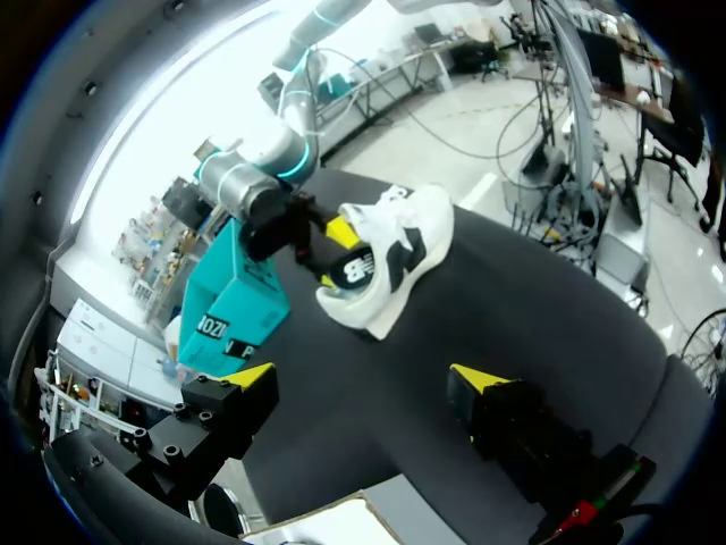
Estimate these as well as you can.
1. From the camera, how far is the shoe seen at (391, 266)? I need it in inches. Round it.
Roughly 13 inches from the viewpoint.
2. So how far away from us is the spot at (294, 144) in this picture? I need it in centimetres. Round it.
That's 37 centimetres.
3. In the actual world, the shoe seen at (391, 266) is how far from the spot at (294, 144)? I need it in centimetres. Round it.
It comes to 28 centimetres.
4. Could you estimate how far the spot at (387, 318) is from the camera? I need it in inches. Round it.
Estimated at 14 inches.
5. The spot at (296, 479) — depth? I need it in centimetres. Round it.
Maybe 29 centimetres.
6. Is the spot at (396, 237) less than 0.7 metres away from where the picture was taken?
Yes
